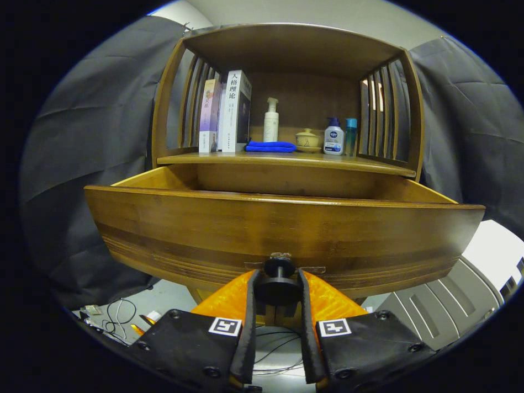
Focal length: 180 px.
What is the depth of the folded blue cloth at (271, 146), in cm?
48.2
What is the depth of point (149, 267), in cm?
15.4
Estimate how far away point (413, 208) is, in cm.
12.9
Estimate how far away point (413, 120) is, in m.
0.27
